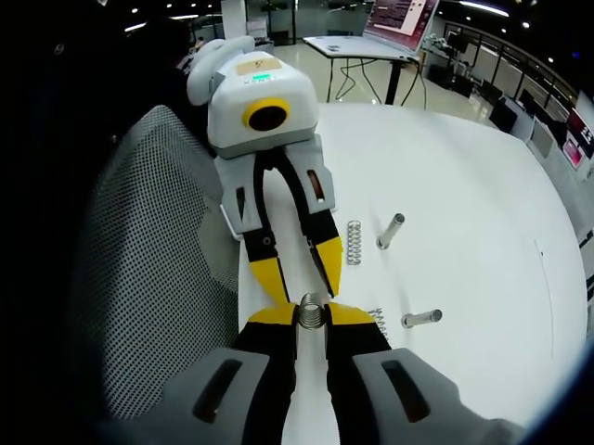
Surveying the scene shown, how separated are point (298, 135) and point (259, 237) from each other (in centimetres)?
7.6

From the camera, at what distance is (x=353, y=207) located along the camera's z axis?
0.252m

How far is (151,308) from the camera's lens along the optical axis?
11.8 centimetres

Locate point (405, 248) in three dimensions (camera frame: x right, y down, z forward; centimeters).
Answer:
(12.2, 3.4, 21.5)

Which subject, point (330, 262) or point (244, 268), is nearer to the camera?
point (330, 262)

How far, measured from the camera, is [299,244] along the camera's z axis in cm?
22.7

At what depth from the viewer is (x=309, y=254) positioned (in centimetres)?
22.0

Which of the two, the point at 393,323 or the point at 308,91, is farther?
the point at 393,323

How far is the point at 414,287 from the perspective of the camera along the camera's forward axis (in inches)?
7.38

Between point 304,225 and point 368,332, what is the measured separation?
9.1 centimetres

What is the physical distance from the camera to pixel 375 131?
35.4 cm

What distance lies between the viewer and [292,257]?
0.219 metres

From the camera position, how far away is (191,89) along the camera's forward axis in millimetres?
84

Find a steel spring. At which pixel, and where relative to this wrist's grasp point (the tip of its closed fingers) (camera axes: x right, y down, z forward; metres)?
(311, 312), offset (0.000, -0.004, -0.011)

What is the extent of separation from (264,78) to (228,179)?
0.256ft

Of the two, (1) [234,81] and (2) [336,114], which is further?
(2) [336,114]

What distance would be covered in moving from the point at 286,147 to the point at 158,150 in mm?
135

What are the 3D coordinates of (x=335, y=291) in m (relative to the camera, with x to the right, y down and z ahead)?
(0.024, 0.054, 0.143)
